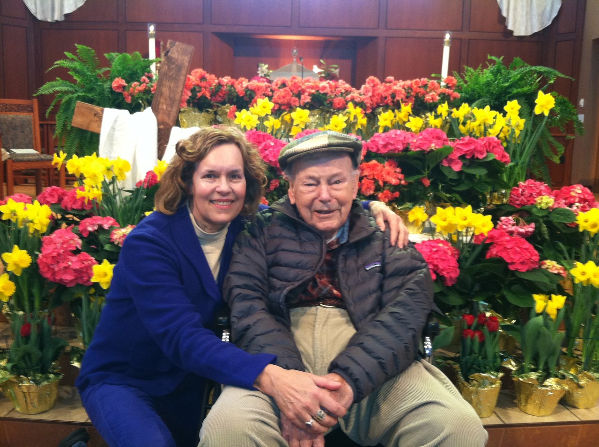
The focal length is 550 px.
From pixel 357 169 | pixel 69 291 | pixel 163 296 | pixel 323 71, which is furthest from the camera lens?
pixel 323 71

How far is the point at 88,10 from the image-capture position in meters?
7.22

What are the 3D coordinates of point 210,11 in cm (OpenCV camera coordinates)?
(-116, -277, 719)

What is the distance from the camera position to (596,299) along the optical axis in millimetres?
1845

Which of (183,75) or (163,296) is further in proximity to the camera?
(183,75)

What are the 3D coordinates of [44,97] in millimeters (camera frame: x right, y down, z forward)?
(-3415, -1692, 7383)

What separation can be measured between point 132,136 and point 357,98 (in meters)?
1.16

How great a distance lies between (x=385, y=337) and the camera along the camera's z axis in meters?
1.35

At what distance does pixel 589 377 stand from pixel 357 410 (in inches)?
38.7

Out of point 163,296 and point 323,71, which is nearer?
point 163,296

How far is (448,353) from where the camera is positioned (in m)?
2.15

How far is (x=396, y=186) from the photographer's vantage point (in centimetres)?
236

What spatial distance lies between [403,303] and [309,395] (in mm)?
359

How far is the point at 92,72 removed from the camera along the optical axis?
295 cm

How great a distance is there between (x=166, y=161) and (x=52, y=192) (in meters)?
0.49

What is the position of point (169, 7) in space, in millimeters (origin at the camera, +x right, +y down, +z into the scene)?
(-1689, -2815, 7172)

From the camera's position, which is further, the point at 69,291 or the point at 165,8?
the point at 165,8

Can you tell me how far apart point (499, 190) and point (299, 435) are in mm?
1684

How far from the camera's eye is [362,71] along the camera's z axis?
7.75 meters

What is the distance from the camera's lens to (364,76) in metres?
7.77

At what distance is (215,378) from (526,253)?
3.71ft

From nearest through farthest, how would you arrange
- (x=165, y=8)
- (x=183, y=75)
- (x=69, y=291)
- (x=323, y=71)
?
(x=69, y=291), (x=183, y=75), (x=323, y=71), (x=165, y=8)

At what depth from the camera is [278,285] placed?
1504mm
